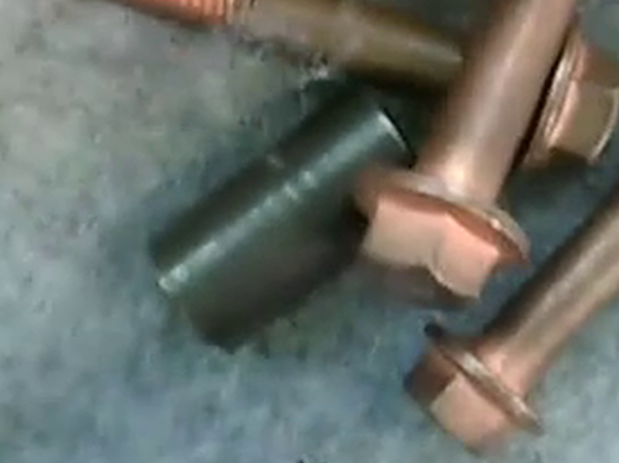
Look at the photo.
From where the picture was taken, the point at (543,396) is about 14 cm away.
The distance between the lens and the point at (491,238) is 11 cm.
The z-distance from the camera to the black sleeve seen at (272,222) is 12 cm.
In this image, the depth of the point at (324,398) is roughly 14 cm.
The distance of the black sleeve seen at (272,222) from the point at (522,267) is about 4 cm.
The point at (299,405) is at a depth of 14 cm.
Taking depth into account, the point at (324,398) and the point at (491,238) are 4 cm apart.
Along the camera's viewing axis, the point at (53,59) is 14 cm out.
